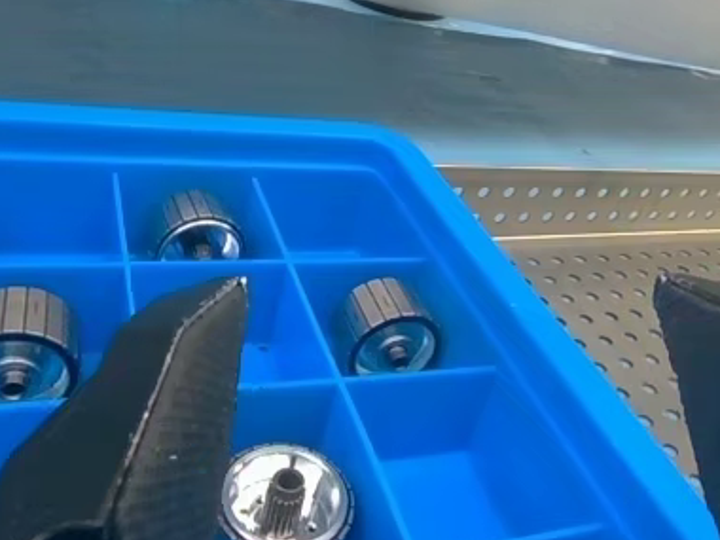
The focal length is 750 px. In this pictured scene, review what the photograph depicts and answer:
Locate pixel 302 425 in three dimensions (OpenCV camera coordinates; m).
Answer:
(-0.015, 0.041, 0.199)

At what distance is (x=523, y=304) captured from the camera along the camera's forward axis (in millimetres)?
221

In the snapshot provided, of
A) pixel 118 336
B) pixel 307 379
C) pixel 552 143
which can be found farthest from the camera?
pixel 552 143

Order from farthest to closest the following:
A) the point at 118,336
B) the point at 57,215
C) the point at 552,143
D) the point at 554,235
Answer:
the point at 552,143 > the point at 554,235 > the point at 57,215 > the point at 118,336

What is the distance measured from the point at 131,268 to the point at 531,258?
0.654ft

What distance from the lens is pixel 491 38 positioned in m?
0.659

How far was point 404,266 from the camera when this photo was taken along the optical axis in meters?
0.255

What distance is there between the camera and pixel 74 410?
2.79 inches

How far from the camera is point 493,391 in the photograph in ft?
0.722

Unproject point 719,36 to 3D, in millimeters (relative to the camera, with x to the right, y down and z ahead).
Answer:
(364, -236, 730)

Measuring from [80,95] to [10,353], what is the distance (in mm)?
227

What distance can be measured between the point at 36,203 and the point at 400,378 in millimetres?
133

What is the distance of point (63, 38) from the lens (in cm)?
44.1

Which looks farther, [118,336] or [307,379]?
[307,379]

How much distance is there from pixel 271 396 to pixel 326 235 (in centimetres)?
10.6

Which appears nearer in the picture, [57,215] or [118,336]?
[118,336]

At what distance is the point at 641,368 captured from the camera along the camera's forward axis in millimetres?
295

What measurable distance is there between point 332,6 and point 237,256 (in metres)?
0.426

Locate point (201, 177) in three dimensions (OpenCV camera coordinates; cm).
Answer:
(-5.7, -3.3, 26.7)

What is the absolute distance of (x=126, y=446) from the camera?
0.216 ft

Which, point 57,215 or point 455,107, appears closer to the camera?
point 57,215

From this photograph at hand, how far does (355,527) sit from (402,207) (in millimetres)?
126

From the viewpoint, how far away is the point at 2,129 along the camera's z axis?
0.788 feet
